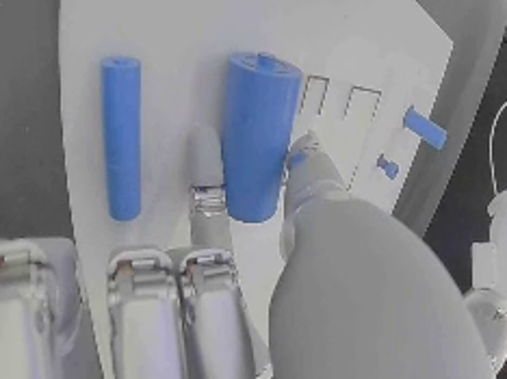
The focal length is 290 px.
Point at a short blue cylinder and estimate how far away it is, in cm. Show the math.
Location: (258, 135)
Endpoints: (222, 133), (288, 144)
Apparent span = sqrt((288 - 222)**2 + (144 - 133)**2) = 67 px
Physical span ~ 2.9 cm
Depth = focal length * physical span / apparent span = 290 * 2.9 / 67 = 12.6 cm
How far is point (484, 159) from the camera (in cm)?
71.2
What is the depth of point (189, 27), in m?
0.11
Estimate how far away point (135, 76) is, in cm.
8.9
